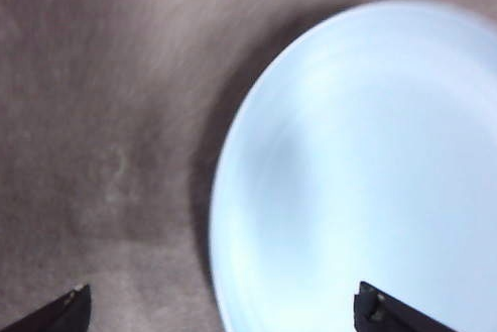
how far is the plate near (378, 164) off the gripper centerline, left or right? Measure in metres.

right: 0.070

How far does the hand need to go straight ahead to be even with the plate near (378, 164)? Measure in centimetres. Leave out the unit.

8.7

